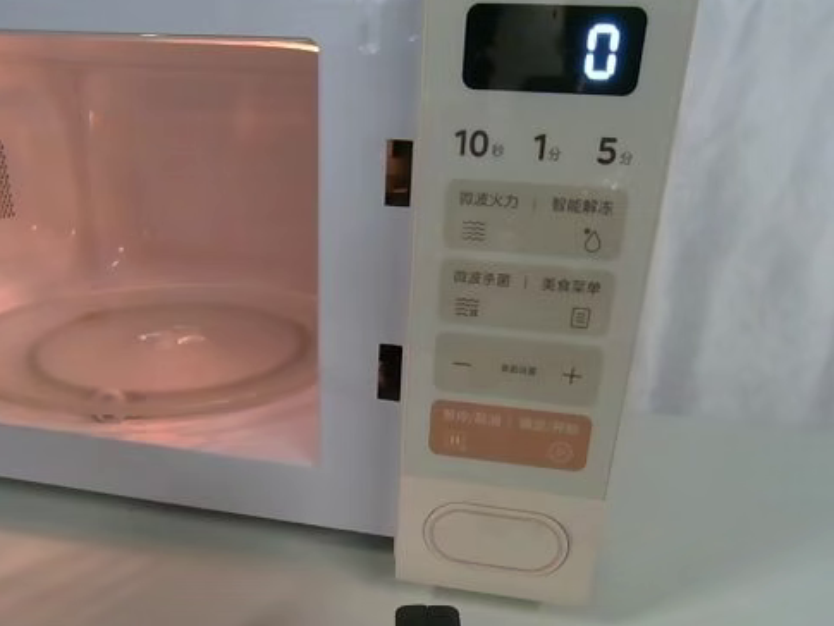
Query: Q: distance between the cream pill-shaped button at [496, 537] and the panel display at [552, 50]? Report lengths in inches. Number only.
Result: 6.8
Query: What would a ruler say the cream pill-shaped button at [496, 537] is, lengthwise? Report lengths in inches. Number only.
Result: 2.3
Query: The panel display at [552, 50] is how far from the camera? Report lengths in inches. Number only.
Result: 7.9
